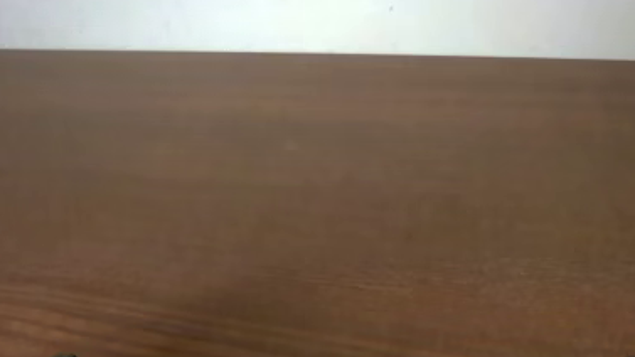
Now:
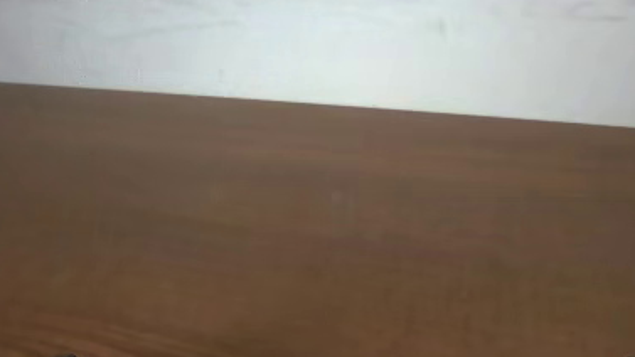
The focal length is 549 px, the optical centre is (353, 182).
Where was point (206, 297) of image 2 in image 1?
[158, 255]
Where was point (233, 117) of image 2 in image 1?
[183, 70]
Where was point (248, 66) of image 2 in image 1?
[196, 16]
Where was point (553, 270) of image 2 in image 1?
[512, 206]
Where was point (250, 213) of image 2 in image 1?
[202, 167]
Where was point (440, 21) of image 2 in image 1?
out of view
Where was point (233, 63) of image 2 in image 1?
[180, 13]
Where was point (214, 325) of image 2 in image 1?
[167, 284]
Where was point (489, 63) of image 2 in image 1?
out of view
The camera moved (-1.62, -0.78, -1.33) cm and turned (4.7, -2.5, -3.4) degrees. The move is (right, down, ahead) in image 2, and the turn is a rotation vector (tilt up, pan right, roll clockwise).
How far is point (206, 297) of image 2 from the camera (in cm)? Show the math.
In image 1: (158, 255)
Lens distortion: small
Corrected for the turn = (158, 255) rotated by (-4.7, 2.5, 3.4) degrees = (177, 289)
Shift in x = 177 - 206 = -29 px
Pixels from centre = 177 - 353 = -176 px
Depth = (focal length × move right - pixels from centre × move ahead) / shift = (549 × (-1.62) - (-176) × (-1.33)) / (-29) = (-889.38 - 234.08) / (-29) = -1123.46 / (-29) = 38.7 cm
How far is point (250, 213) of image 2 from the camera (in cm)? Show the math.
In image 1: (202, 167)
Lens distortion: small
Corrected for the turn = (202, 167) rotated by (-4.7, 2.5, 3.4) degrees = (227, 204)
Shift in x = 227 - 250 = -23 px
Pixels from centre = 227 - 353 = -126 px
Depth = (focal length × move right - pixels from centre × move ahead) / shift = (549 × (-1.62) - (-126) × (-1.33)) / (-23) = (-889.38 - 167.58) / (-23) = -1056.96 / (-23) = 46.0 cm
